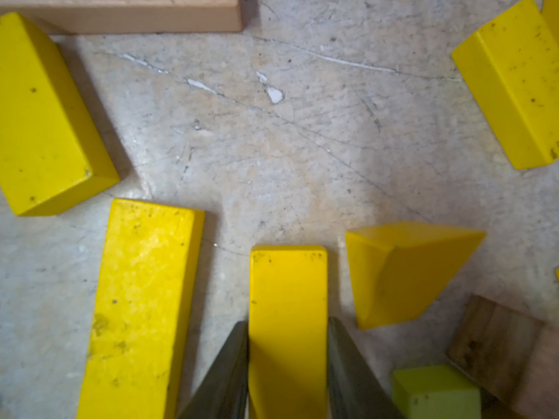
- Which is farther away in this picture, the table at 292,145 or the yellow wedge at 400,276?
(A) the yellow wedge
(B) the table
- B
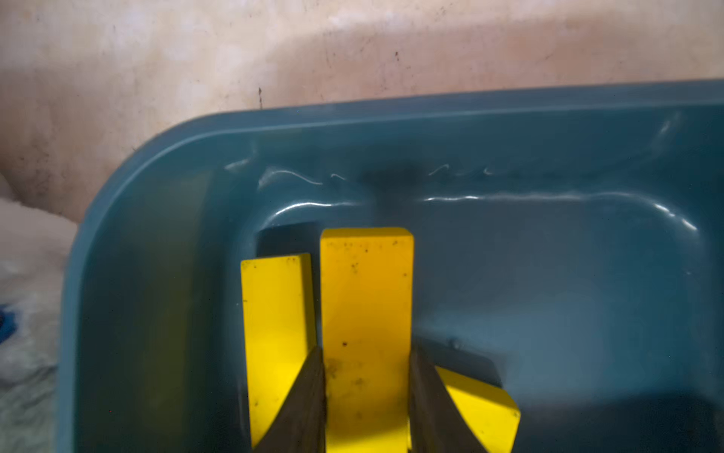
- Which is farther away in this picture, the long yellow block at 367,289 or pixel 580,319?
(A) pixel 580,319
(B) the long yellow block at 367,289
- A
